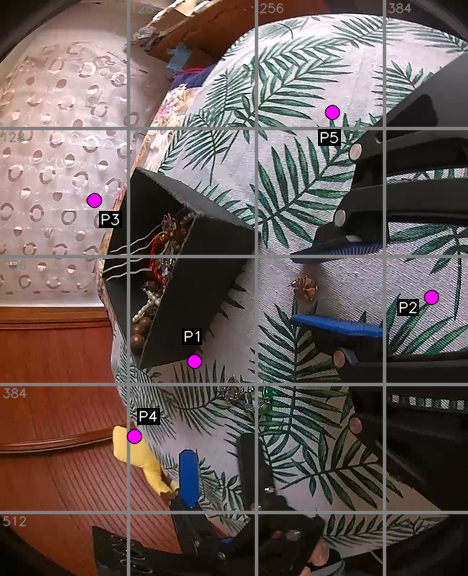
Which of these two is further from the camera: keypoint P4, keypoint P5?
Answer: keypoint P4
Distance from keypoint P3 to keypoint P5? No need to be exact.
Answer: 201 centimetres
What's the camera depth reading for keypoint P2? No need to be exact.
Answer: 8 centimetres
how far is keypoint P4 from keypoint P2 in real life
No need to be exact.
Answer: 70 centimetres
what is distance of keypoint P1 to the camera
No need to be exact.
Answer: 19 centimetres
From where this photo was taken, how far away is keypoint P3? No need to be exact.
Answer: 148 centimetres
